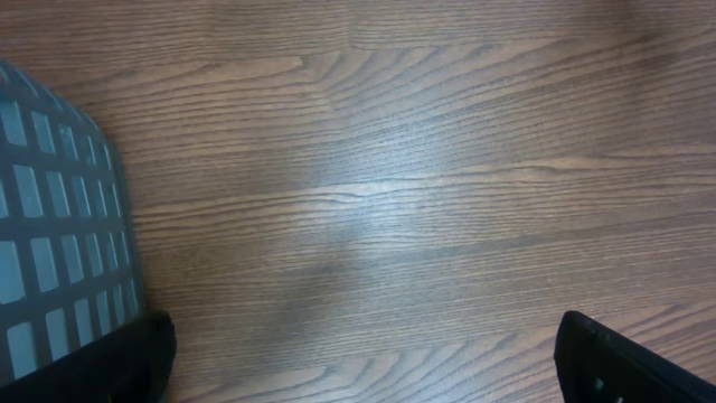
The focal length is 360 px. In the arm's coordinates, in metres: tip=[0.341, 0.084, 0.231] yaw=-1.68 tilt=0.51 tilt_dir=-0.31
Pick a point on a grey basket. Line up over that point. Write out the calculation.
Grey basket: pixel (73, 296)
Where the gripper would land: (329, 251)
Gap right in the picture: about -0.142 m
Gap up in the picture: about -0.014 m
Picture right, in the arm's axes = (cos(yaw), sin(yaw)) = (cos(-1.68), sin(-1.68)) = (-0.109, -0.994)
Picture up, in the arm's axes = (-sin(yaw), cos(yaw)) = (0.994, -0.109)
Move = gap right * picture right + gap up * picture up = -0.142 * (-0.109, -0.994) + (-0.014) * (0.994, -0.109) = (0.002, 0.143) m
New position = tip + move = (0.341, 0.084) + (0.002, 0.143) = (0.343, 0.227) m
Distance to move = sqrt(0.002^2 + 0.143^2) = 0.143 m
Lined up already (within 0.02 m)? 0.143 >= 0.02, so no
